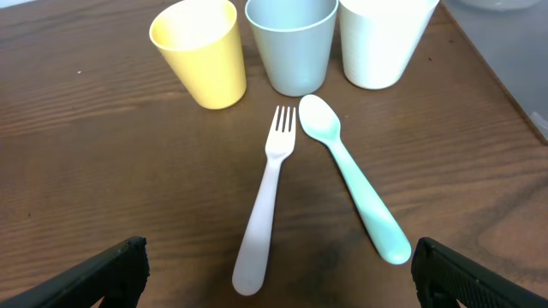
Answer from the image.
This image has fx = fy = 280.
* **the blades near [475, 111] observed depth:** not in view
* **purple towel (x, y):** no purple towel visible
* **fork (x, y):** [265, 214]
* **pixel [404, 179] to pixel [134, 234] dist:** 22.3 centimetres
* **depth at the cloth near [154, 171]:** can't see any cloth
